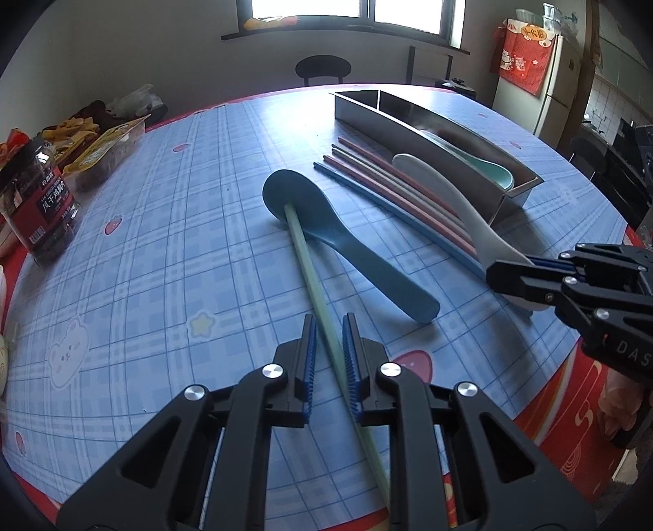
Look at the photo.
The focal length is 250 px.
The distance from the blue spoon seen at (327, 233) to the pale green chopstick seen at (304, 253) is 2 cm.
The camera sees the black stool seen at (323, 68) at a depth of 87 cm.
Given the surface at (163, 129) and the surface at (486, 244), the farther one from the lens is the surface at (163, 129).
